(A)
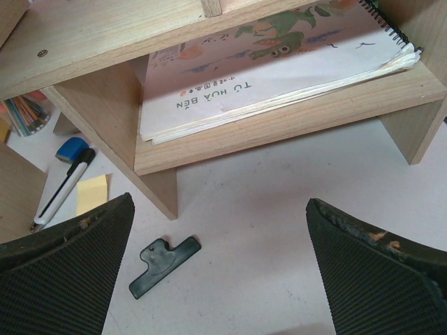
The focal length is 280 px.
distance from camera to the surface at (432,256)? 7.0 cm
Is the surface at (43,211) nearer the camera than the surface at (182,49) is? no
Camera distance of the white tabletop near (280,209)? 35.9 cm
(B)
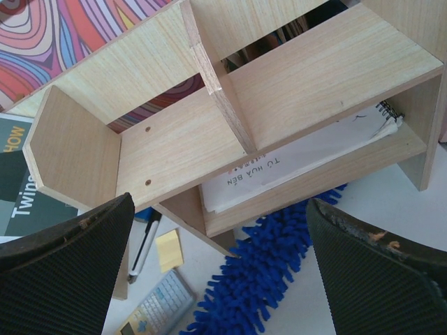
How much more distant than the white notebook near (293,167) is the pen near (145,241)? 21.6 cm
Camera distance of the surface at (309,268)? 43.7 cm
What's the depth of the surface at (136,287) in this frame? 55.9 cm
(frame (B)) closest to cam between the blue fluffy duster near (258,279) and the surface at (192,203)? the blue fluffy duster near (258,279)
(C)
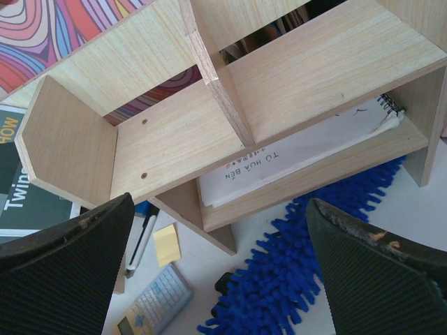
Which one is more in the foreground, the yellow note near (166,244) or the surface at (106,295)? the surface at (106,295)
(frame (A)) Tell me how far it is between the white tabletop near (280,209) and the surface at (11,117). 56.6 cm
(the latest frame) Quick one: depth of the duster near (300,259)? 32.4 cm
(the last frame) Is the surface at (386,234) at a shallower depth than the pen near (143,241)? yes
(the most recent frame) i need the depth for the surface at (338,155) 36.5 cm
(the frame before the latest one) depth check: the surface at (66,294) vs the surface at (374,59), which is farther the surface at (374,59)
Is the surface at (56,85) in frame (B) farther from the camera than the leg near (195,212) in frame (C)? no
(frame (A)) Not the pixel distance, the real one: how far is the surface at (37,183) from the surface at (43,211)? 6.6 cm
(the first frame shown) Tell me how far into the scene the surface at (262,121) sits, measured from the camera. 28.2 cm
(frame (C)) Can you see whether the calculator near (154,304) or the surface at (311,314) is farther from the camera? the calculator near (154,304)
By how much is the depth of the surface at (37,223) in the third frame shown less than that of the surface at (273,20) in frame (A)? 7.2 cm
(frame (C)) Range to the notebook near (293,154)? 38.3 cm
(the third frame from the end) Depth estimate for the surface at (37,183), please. 47.9 cm
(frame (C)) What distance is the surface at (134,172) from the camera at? 33.5 cm
